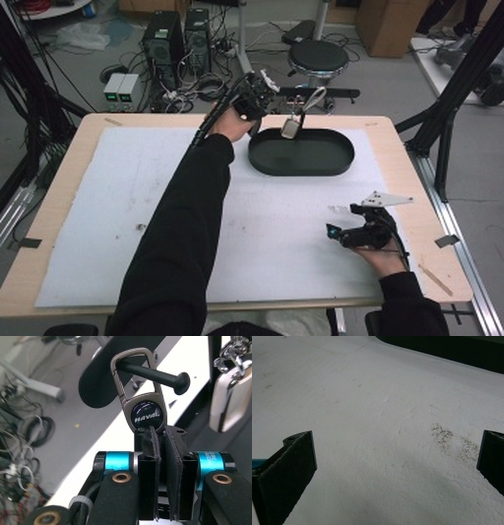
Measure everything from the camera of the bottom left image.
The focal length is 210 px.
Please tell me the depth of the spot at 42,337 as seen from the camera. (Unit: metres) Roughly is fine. The camera is 1.77 m from the spot at 42,337.
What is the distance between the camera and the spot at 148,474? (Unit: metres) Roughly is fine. I'd say 0.08 m.
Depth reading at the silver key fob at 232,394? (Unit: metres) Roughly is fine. It's 0.15 m away.
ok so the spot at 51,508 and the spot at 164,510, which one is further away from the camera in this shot The spot at 164,510 is the more distant one.
